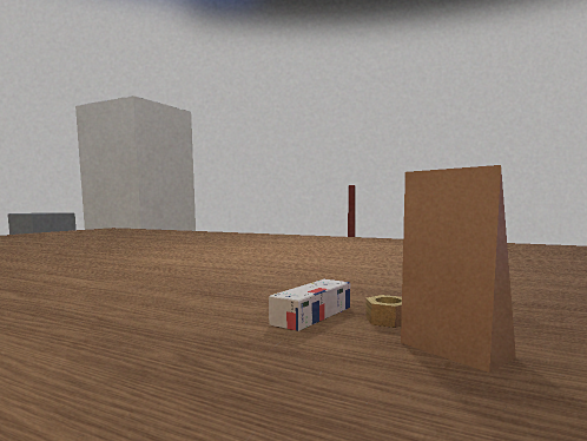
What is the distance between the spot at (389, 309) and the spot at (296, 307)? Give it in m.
About 0.072 meters
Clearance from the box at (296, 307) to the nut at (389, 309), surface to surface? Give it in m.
About 0.026 meters
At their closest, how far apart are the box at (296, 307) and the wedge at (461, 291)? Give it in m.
About 0.071 meters
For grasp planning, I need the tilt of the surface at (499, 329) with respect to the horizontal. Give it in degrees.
About 90°
